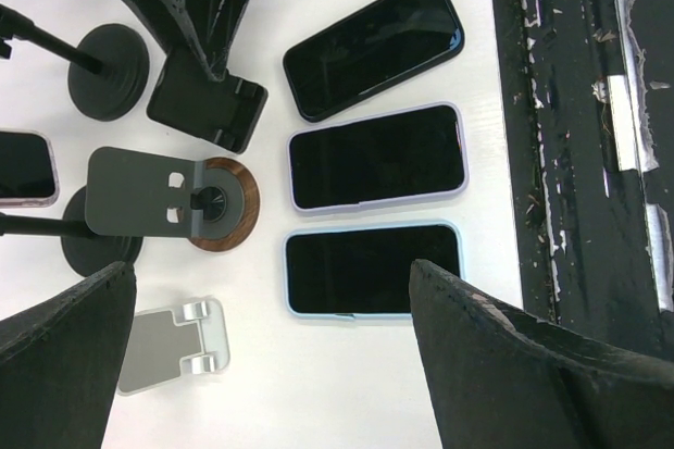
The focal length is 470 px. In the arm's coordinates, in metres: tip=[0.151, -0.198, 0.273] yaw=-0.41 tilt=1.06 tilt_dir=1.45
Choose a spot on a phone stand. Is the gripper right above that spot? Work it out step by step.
Phone stand: at (178, 337)
Where the gripper would land: (418, 264)
Error right in the image ≈ -0.207 m
Error up in the image ≈ -0.065 m
Image right, in the arm's axes = (cos(yaw), sin(yaw)) = (cos(-0.41), sin(-0.41)) = (0.917, -0.399)
Image up, in the arm's axes = (-sin(yaw), cos(yaw)) = (0.399, 0.917)
Move = error right × image right + error up × image up = -0.207 × (0.917, -0.399) + (-0.065) × (0.399, 0.917) = (-0.216, 0.023) m
Goal = tip + move = (0.151, -0.198) + (-0.216, 0.023) = (-0.065, -0.175) m
Distance to move = √((-0.216)² + 0.023²) = 0.217 m
Lined up (within 0.02 m)? 0.217 ≥ 0.02, so no
